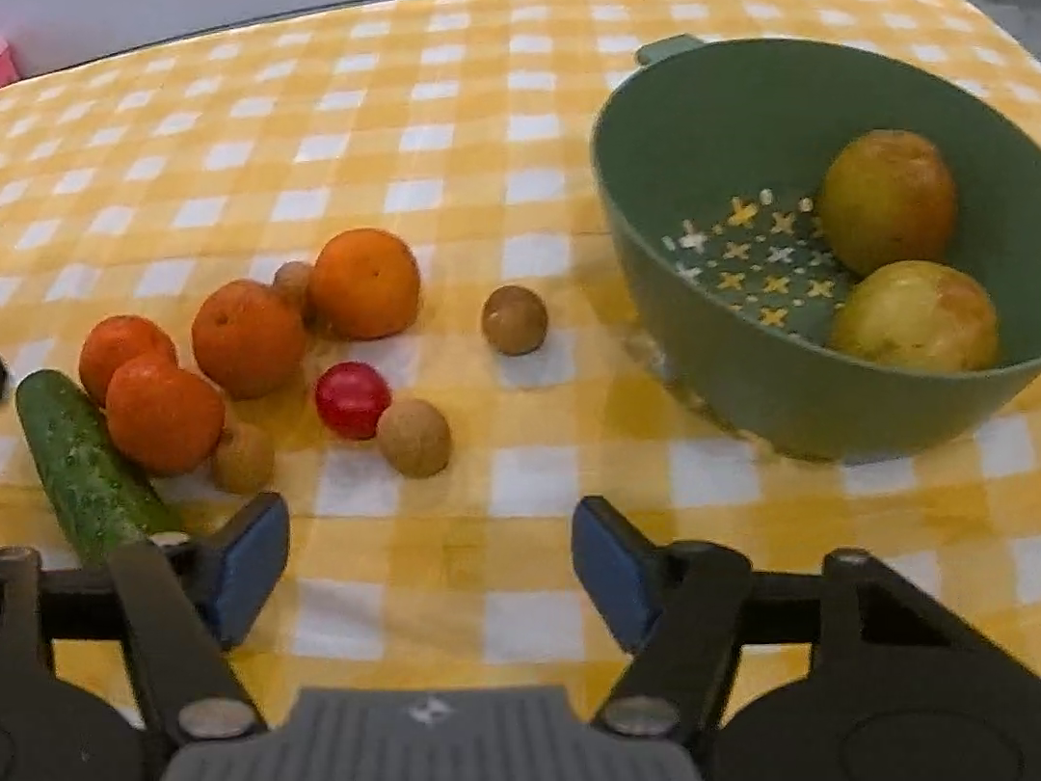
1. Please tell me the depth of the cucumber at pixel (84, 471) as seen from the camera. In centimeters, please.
Roughly 23.5 centimeters from the viewpoint.
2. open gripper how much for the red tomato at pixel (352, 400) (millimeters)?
It's about 28 millimeters across.
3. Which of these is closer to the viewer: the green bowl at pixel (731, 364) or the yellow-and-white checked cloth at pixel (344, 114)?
I'd say the green bowl.
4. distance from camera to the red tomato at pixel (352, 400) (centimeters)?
25.8 centimeters.
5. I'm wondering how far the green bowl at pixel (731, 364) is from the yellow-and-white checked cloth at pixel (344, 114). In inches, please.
Estimated: 12.5 inches.
